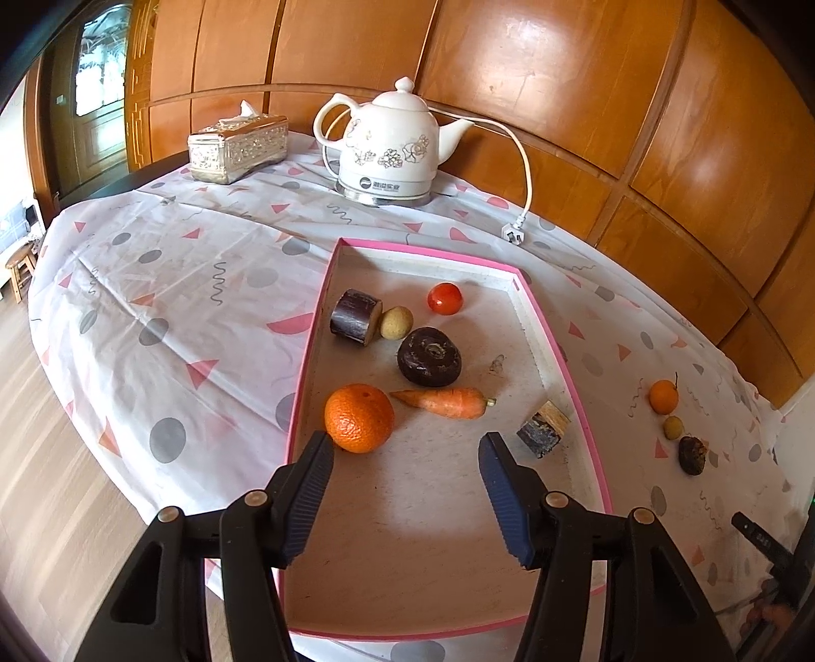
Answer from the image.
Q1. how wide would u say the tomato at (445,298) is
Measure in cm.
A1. 3.1 centimeters

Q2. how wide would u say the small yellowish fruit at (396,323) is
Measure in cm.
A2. 2.4 centimeters

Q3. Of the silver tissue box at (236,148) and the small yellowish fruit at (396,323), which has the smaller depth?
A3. The small yellowish fruit is nearer.

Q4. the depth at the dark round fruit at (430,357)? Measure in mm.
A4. The depth is 203 millimeters.

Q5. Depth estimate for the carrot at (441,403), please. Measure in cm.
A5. Somewhere near 19.3 centimeters.

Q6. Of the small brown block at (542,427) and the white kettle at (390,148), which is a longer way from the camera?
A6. It's the white kettle.

